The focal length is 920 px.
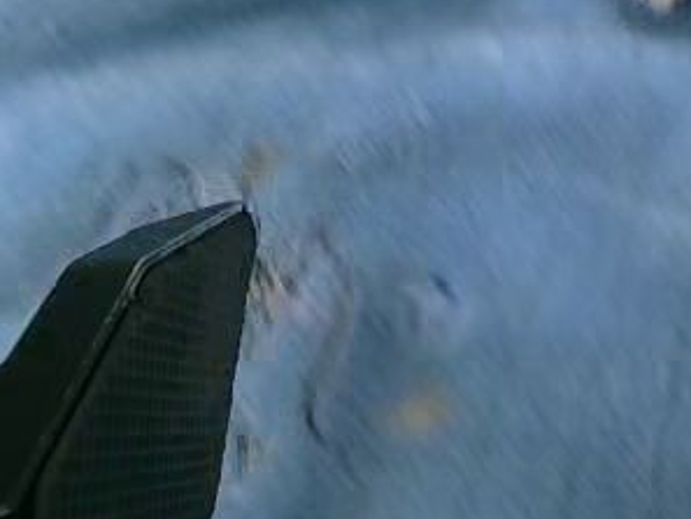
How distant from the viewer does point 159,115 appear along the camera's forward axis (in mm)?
133

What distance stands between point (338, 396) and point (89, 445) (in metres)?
0.056

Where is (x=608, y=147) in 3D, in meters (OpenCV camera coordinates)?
(0.041, -0.017, 0.139)

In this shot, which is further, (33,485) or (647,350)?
(647,350)

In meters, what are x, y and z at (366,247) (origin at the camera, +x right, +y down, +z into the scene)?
(0.003, -0.002, 0.131)

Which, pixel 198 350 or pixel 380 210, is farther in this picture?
pixel 380 210

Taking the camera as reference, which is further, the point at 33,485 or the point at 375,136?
the point at 375,136

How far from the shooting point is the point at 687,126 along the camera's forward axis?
0.142 meters

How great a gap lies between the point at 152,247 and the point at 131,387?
1.4 centimetres

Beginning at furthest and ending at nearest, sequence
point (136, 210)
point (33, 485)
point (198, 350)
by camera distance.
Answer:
point (136, 210), point (198, 350), point (33, 485)

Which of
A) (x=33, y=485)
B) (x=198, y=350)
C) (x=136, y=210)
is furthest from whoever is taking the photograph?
(x=136, y=210)

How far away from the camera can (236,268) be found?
10.0 cm

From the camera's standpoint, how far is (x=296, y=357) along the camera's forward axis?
0.125 metres

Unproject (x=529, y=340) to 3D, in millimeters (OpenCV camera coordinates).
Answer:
(25, 11, 125)

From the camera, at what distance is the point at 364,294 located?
0.129 meters

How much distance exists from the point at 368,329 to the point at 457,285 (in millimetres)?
14

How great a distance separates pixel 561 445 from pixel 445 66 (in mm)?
59

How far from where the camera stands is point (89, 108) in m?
0.133

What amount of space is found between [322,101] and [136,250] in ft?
0.190

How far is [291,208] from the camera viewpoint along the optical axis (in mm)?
133

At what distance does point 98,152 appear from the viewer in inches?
5.15

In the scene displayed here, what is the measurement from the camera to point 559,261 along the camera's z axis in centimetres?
13.0
